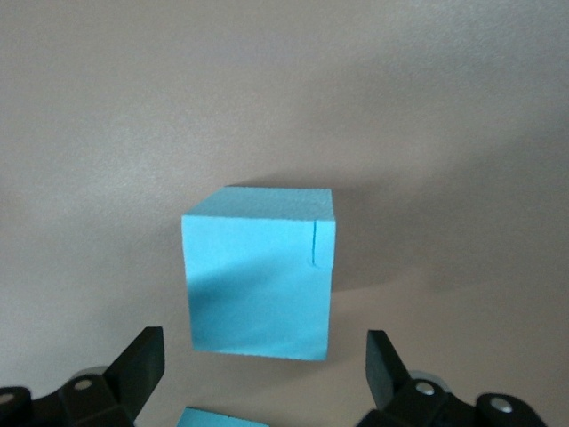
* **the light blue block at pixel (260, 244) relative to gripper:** 0 centimetres to the left, 5 centimetres up, 3 centimetres back
